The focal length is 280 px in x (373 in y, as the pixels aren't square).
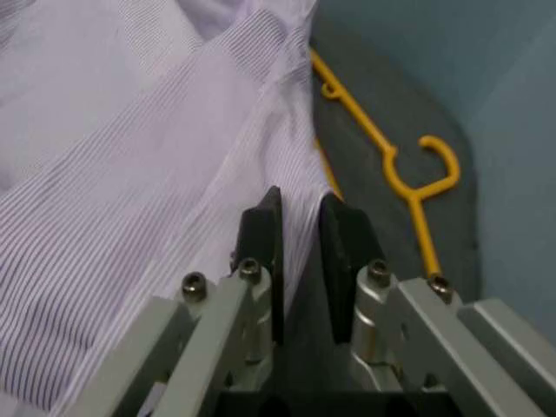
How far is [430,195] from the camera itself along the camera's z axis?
0.33 metres

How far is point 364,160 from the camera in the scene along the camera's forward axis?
1.109ft

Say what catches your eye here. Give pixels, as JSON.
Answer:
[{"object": "orange hanger", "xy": [387, 155]}]

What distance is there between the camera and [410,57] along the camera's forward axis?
0.48 m

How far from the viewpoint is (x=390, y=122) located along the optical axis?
379mm

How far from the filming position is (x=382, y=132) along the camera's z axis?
36.7 cm

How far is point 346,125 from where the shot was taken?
35.7 cm

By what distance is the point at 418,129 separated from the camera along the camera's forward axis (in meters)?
0.39

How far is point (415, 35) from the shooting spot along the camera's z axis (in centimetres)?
46.1
